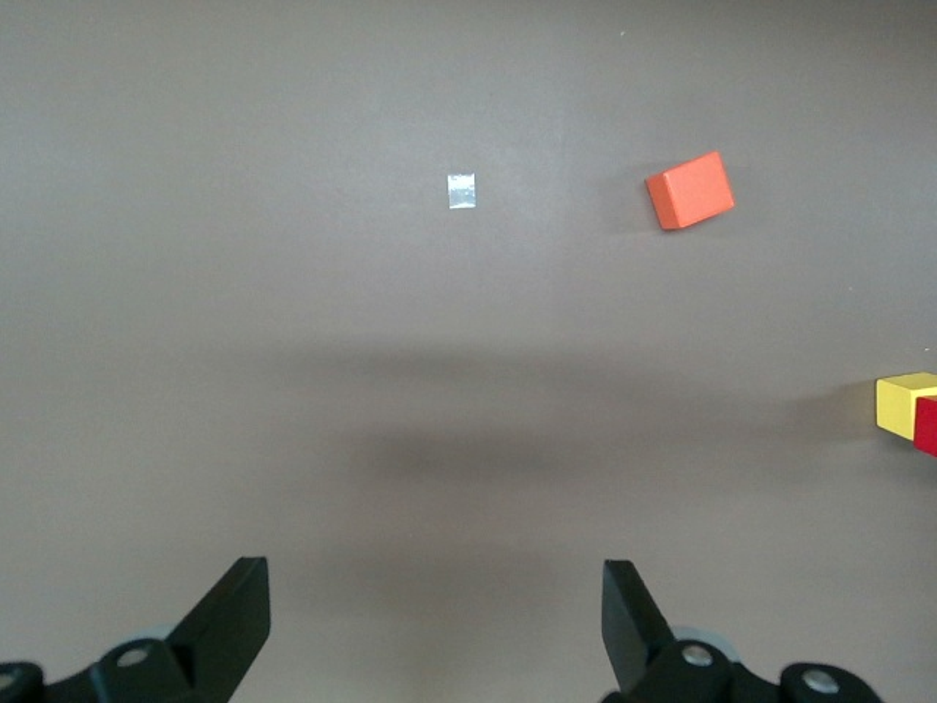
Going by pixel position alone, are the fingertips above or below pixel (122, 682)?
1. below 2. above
2. above
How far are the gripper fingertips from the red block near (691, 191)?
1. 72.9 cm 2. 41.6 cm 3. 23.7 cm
2. 41.6 cm
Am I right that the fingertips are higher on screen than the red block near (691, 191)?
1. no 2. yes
1. no
